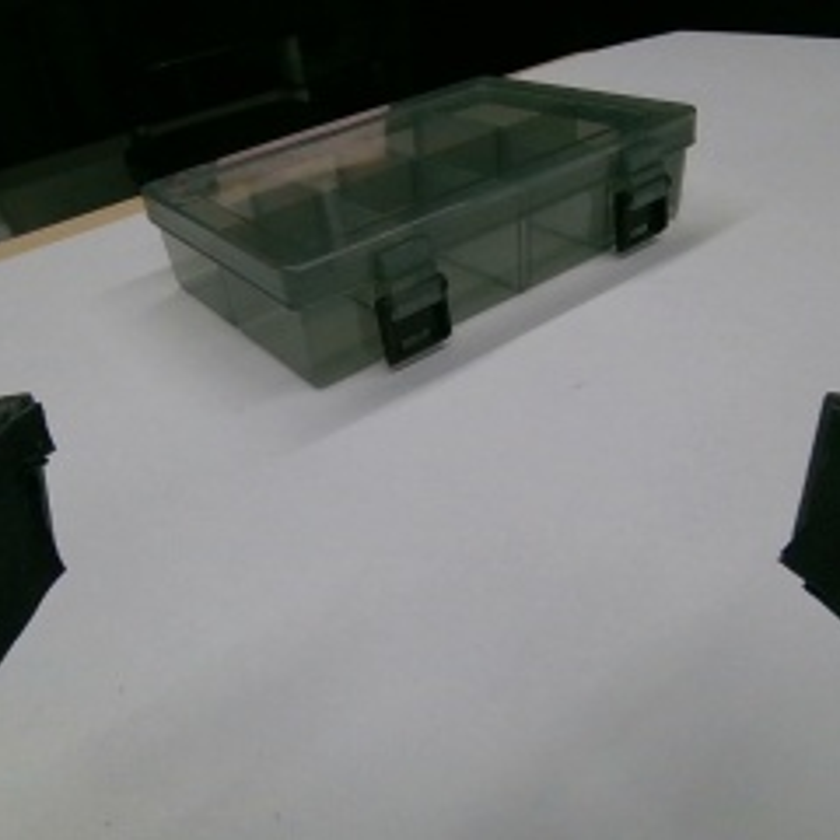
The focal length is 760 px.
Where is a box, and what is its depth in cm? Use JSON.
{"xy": [351, 236], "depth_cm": 25.4}
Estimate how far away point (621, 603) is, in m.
0.175
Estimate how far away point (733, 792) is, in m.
0.138
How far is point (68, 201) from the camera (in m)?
1.649
